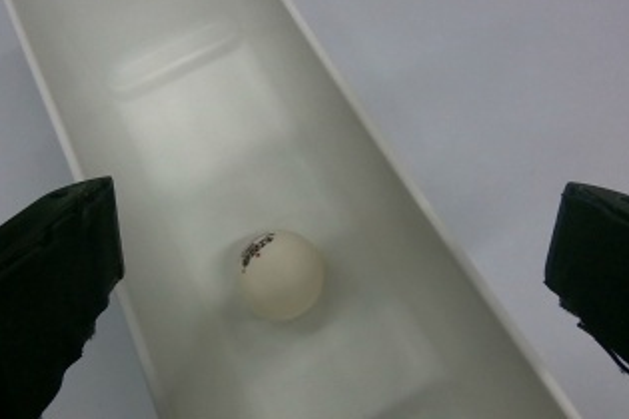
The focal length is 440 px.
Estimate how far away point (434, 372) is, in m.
0.20
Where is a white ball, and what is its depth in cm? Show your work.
Pixel: (282, 274)
Edge pixels: (280, 230), (280, 320)
Size in the image = 320 - 230 = 90 px
Physical size ≈ 3.9 cm
Distance = focal length * physical size / size in the image = 440 * 3.9 / 90 = 19.1 cm
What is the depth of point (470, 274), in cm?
12.3
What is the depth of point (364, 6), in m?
0.27
